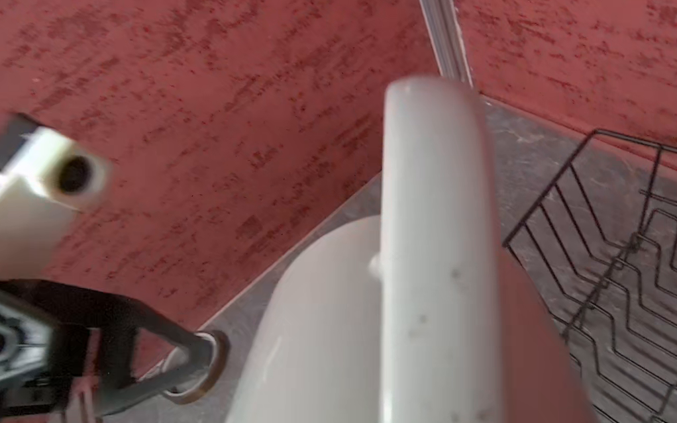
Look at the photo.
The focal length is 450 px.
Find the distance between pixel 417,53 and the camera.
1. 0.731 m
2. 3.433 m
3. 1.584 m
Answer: 1. 0.731 m
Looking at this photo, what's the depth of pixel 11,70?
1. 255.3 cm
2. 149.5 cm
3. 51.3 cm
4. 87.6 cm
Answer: 3. 51.3 cm
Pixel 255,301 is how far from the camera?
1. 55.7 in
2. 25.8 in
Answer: 2. 25.8 in
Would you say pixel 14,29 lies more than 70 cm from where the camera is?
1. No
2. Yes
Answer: 1. No
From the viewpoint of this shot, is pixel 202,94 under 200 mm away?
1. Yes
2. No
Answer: 2. No
